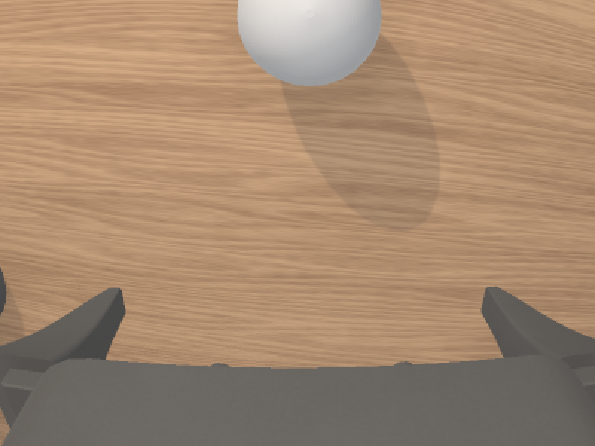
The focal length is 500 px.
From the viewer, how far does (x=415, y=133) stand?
256 millimetres

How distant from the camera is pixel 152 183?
269mm

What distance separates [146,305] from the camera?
0.299 metres

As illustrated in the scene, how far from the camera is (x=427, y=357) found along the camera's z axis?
12.23 inches

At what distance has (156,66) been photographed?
24.4 centimetres

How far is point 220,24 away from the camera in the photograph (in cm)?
23.6

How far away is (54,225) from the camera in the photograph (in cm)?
28.0

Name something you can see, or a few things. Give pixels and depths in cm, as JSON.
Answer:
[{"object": "ball", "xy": [310, 15], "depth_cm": 17.7}]
